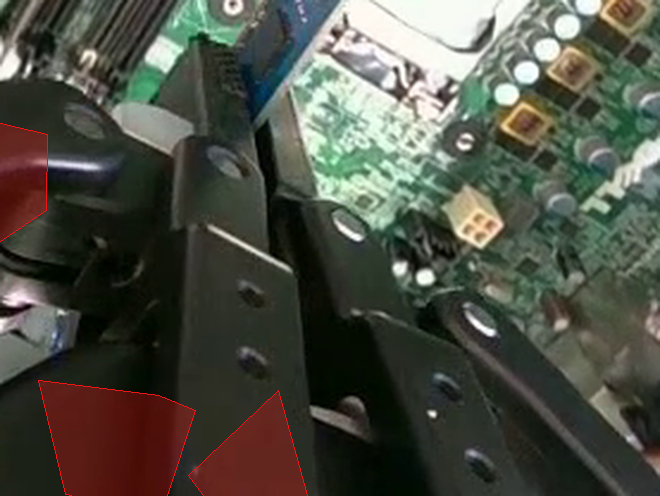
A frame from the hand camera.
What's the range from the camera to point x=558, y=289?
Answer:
11.8 inches
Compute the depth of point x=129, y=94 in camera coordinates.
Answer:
9.4 inches
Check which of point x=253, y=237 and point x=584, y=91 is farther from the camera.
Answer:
point x=584, y=91
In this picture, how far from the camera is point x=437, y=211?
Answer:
10.9 inches
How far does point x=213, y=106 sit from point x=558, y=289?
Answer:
7.1 inches
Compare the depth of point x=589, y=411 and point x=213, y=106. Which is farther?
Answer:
point x=213, y=106
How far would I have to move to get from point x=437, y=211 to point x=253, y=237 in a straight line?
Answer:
6.5 inches
